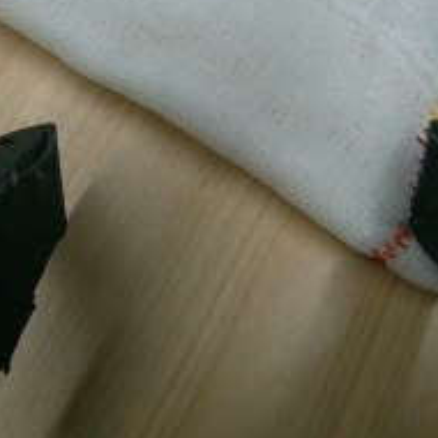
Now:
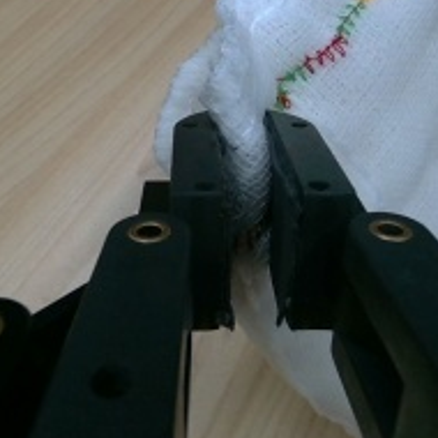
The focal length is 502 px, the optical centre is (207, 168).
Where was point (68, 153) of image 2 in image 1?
out of view
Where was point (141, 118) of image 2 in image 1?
out of view
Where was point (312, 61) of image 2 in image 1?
moved
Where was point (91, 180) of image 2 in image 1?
out of view
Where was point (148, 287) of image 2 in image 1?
on the gripper
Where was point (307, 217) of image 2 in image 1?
on the gripper
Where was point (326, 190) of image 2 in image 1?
on the gripper
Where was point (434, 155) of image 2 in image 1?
out of view
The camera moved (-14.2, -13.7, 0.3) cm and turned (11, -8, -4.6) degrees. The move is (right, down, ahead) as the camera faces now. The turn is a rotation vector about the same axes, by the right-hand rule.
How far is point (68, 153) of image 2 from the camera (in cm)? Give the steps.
In image 1: out of view, so can't triangulate
Estimated depth: about 22.4 cm
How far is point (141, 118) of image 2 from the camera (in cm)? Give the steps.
In image 1: out of view, so can't triangulate
Estimated depth: about 23.1 cm
